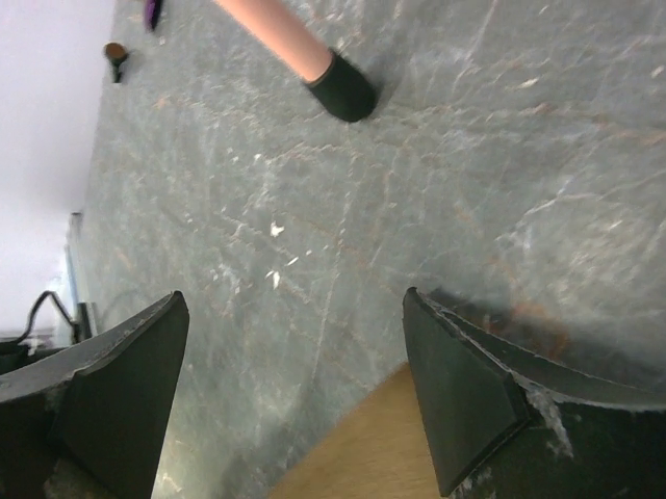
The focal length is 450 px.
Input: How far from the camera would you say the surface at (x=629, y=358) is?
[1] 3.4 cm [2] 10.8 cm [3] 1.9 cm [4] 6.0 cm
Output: [2] 10.8 cm
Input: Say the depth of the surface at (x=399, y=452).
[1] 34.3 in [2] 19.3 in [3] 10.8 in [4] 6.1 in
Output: [4] 6.1 in
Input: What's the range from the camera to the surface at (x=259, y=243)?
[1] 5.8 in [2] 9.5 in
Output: [2] 9.5 in
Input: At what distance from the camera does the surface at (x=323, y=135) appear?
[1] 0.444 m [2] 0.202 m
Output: [2] 0.202 m
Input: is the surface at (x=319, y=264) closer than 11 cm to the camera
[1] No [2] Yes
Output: [1] No
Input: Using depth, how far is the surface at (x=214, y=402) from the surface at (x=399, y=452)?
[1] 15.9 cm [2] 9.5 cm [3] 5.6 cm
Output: [1] 15.9 cm
